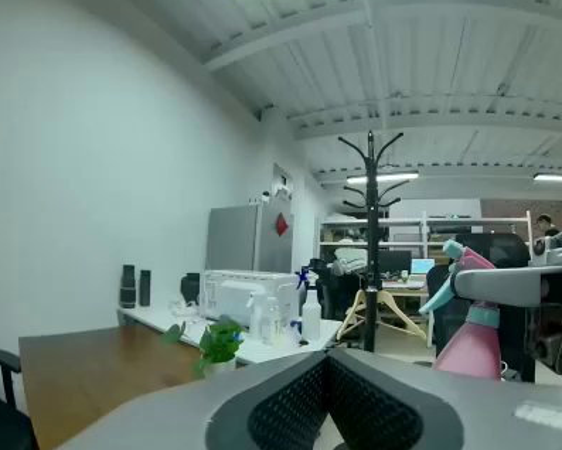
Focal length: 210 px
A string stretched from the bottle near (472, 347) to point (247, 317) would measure 3.0 ft.
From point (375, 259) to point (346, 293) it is 3.6 ft.
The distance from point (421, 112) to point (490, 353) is 9.3 ft.
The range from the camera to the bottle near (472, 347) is 0.4 ft.
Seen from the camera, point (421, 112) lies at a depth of 6.7 ft.
